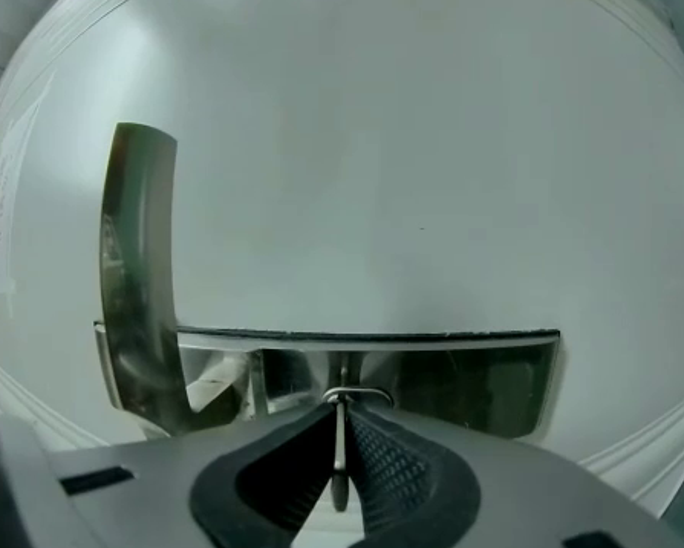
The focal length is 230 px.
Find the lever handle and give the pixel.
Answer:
[342,482]

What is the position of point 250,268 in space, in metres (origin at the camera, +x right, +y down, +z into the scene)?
(-0.050, -0.003, 0.121)

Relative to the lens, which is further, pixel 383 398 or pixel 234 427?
pixel 383 398

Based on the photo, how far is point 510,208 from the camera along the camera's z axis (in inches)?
4.38

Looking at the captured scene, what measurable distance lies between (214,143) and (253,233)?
6.5 cm

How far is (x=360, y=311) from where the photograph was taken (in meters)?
0.12

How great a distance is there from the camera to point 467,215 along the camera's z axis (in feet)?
0.37

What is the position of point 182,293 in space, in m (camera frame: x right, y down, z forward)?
(-0.096, 0.010, 0.124)

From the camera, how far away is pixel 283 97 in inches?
4.73

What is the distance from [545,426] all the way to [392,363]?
0.13 meters

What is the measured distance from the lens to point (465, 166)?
0.371 ft

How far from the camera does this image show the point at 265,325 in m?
0.12

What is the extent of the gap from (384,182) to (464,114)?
6.8 cm

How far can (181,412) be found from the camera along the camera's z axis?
0.09 meters

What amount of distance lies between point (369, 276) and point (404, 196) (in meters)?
0.04

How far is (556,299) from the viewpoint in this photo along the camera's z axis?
0.357ft

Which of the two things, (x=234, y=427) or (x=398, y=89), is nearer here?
(x=234, y=427)
